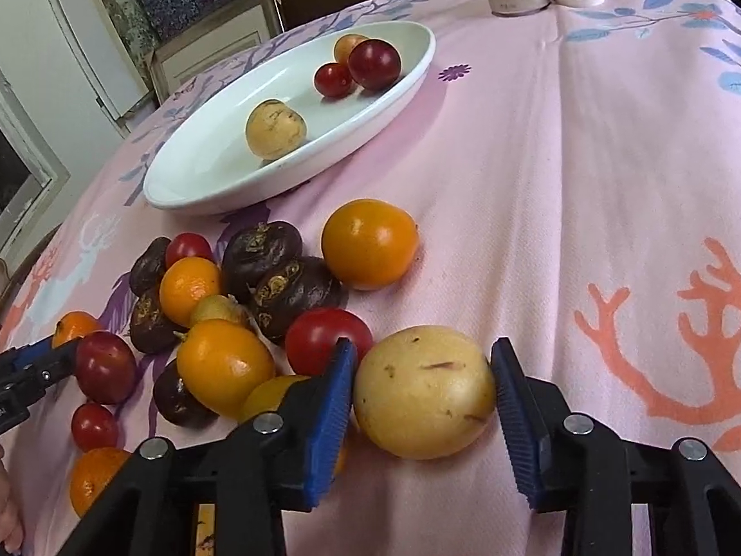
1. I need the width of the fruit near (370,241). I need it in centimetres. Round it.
Approx. 4cm
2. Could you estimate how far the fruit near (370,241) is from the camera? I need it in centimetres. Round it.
Approx. 15cm
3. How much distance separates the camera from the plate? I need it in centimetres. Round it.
Approx. 30cm
